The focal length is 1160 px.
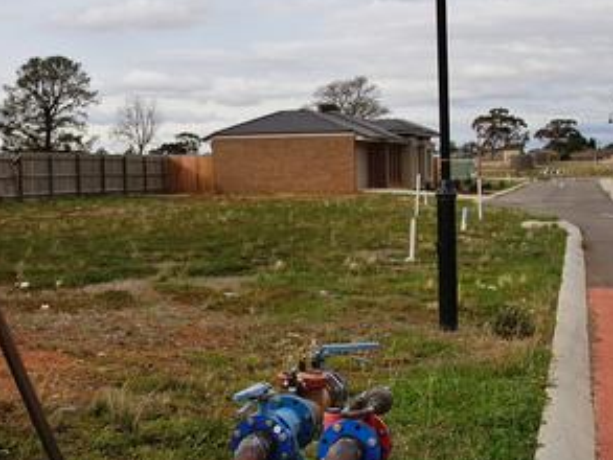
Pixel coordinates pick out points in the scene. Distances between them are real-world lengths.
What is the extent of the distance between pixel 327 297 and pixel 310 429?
8.07 metres

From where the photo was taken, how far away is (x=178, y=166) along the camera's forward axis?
5800 centimetres

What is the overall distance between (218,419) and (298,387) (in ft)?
6.65

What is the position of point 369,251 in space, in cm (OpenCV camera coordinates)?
(103, 36, 1980)

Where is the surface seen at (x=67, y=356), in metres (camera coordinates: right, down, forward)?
(-1.95, 1.04, 9.45)

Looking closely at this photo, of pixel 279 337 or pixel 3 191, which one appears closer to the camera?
pixel 279 337

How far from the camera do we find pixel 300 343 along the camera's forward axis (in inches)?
390

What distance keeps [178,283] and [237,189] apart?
138 ft

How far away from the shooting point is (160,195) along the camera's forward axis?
174 feet

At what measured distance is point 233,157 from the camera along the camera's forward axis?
5678 centimetres

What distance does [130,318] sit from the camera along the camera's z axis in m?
11.8

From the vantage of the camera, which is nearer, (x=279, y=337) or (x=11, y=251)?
(x=279, y=337)

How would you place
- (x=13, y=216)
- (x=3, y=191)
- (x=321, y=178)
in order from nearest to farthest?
1. (x=13, y=216)
2. (x=3, y=191)
3. (x=321, y=178)

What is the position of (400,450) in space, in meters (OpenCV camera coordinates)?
(0.50, 1.19, 6.46)

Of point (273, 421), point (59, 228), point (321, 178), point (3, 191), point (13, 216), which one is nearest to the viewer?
point (273, 421)

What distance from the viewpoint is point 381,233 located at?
24.3 meters

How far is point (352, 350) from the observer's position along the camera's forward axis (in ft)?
17.6

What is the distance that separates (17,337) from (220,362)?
235cm

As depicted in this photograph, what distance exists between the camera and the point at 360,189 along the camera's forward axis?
57.1m

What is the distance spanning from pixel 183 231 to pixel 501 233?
21.7ft

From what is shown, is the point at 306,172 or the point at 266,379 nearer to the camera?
the point at 266,379

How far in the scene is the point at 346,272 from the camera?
15958mm

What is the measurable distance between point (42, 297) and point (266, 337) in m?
4.02
